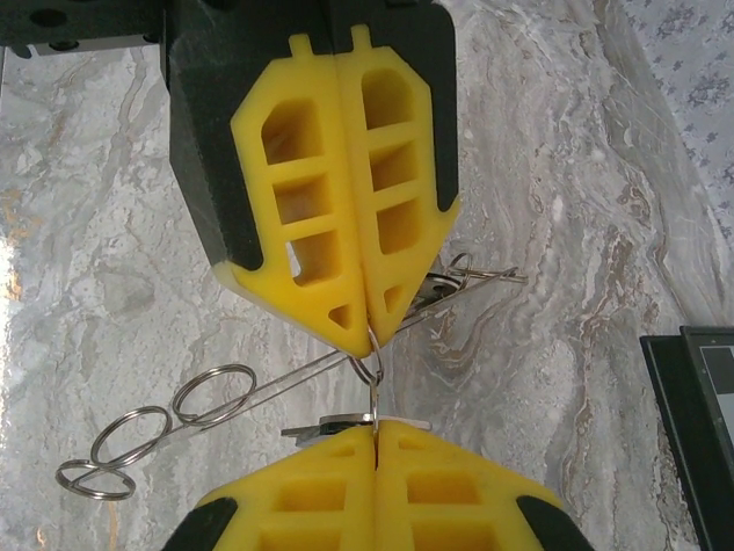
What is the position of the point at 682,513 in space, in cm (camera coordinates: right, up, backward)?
(26.1, -19.7, -36.9)

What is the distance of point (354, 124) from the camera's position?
0.081m

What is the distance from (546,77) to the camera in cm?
51.5

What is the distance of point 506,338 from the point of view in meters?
0.366

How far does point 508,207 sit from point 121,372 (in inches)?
13.29

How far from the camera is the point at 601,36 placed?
594 mm

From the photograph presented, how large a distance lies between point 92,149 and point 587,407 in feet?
1.374

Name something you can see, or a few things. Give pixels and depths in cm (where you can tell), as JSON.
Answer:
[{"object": "thin metal strip", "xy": [293, 374], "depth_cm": 29.5}, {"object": "keyring", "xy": [371, 359]}, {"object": "key", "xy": [334, 427]}]

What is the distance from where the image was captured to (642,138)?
0.544 m

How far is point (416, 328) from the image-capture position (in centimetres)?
34.0

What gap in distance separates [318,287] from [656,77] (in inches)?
29.15

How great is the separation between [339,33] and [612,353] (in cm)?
41.3

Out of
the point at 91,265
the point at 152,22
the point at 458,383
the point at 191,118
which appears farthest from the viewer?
the point at 458,383

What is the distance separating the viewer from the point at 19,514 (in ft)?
0.730

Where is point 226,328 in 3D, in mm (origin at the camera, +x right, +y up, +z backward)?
(-90, -34, -290)

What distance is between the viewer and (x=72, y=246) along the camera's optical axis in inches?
10.77

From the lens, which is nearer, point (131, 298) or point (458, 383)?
point (131, 298)

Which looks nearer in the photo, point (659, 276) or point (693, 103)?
point (659, 276)
